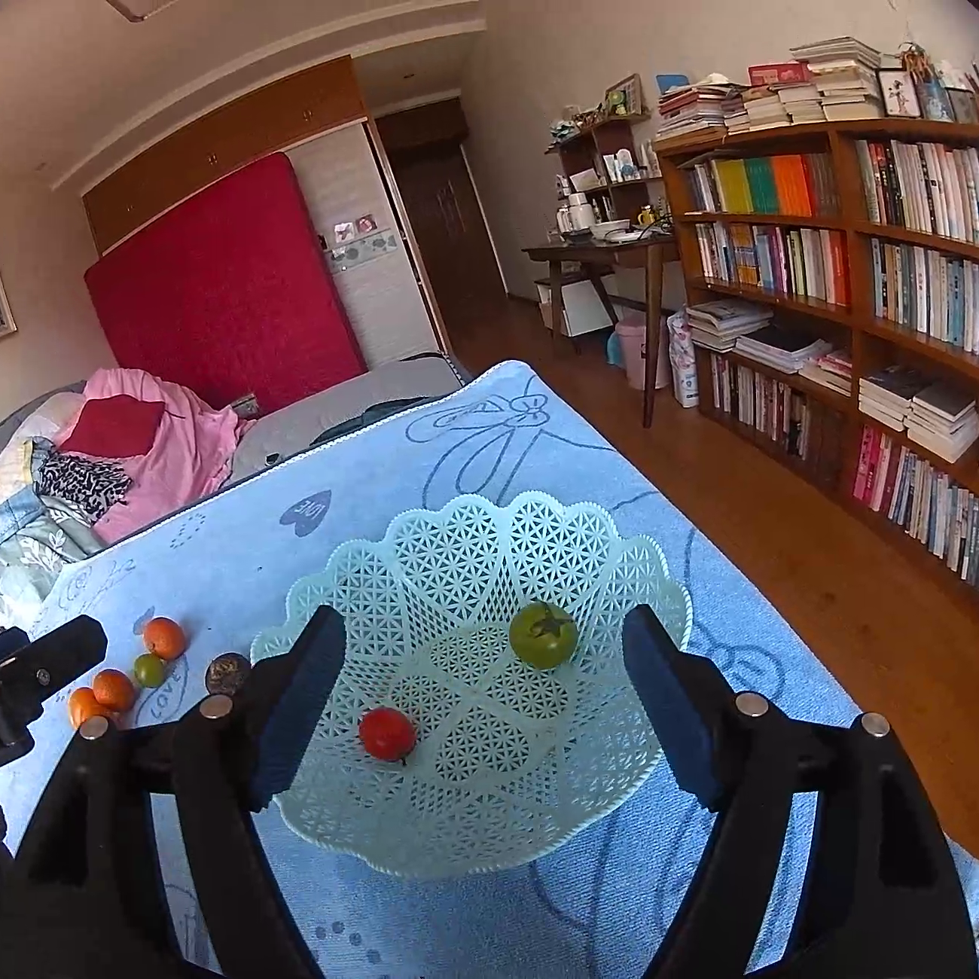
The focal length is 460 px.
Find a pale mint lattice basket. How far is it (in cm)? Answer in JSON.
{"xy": [520, 756], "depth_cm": 19.3}
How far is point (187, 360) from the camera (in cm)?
271.8
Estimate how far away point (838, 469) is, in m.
1.13
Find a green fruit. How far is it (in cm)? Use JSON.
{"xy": [541, 630], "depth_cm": 21.7}
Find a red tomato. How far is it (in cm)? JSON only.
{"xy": [386, 732], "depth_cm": 20.0}
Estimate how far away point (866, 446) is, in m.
0.97
